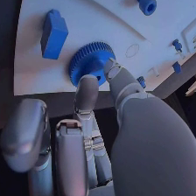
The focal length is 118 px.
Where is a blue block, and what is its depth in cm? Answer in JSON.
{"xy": [54, 33], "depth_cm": 6.1}
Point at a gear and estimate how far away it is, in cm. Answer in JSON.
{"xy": [89, 63], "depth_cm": 12.0}
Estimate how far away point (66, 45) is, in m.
0.101
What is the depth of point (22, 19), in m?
0.059
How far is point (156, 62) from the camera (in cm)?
22.8
